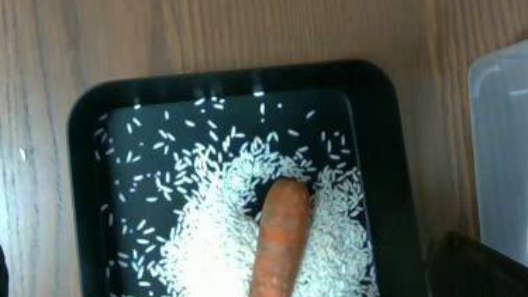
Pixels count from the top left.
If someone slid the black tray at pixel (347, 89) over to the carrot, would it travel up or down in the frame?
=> down
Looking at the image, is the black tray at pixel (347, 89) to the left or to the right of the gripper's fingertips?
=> right
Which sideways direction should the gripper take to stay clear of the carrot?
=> left
